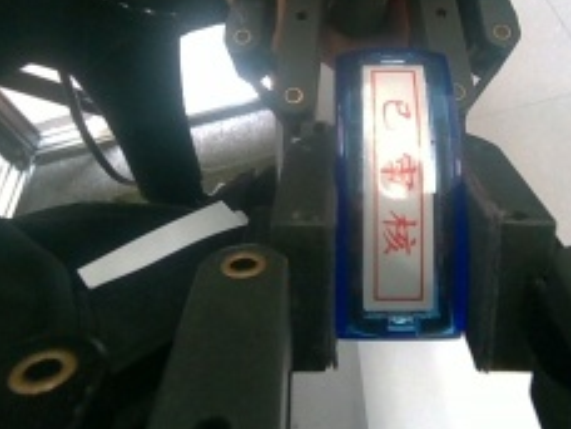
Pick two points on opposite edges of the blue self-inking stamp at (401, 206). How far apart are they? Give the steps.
Actual span ~ 5.0 cm
Endpoints: (401, 51), (401, 337)
Span in the image = 337 - 51 = 286 px
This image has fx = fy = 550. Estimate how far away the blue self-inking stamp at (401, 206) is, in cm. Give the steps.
Depth = focal length * actual span / span in the image = 550 * 5.0 / 286 = 9.6 cm
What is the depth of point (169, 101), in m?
0.466
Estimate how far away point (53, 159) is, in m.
1.511
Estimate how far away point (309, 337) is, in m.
0.079
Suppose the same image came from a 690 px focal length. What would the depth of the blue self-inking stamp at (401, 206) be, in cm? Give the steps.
Depth = focal length * actual span / span in the image = 690 * 5.0 / 286 = 12.1 cm
